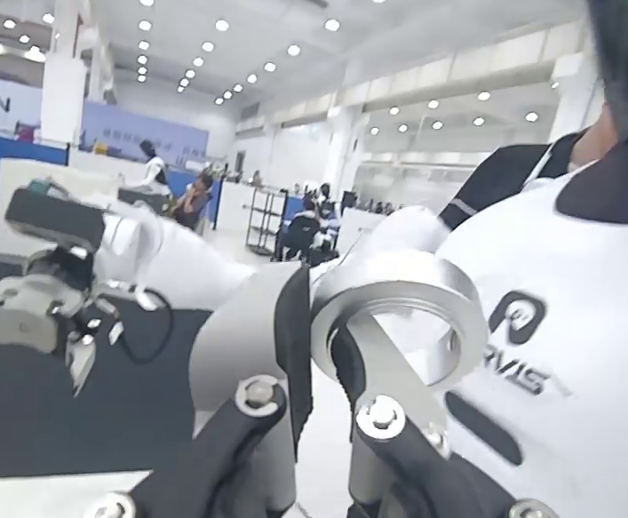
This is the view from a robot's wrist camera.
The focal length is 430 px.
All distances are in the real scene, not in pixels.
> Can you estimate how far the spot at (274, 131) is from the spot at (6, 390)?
737.3 centimeters
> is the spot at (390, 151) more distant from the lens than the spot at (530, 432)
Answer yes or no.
yes
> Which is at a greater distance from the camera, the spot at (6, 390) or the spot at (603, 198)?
the spot at (6, 390)
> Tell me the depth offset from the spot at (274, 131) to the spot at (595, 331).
-777.3 centimeters
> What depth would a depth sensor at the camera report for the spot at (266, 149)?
777.7 centimeters
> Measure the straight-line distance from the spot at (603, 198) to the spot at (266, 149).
780.7 centimeters
